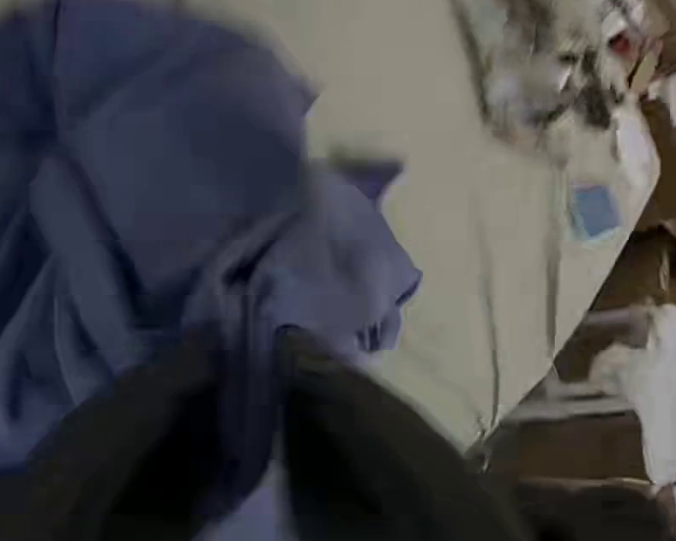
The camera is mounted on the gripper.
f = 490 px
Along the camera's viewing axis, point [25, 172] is 192 millimetres out.
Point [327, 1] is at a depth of 372 millimetres.
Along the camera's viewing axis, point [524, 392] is 435 millimetres out.
